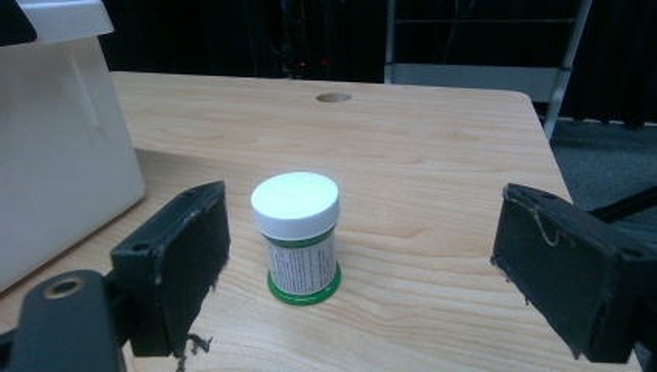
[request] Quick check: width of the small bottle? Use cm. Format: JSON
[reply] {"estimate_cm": 3.2}
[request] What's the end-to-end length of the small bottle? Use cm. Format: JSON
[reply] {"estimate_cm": 6.5}
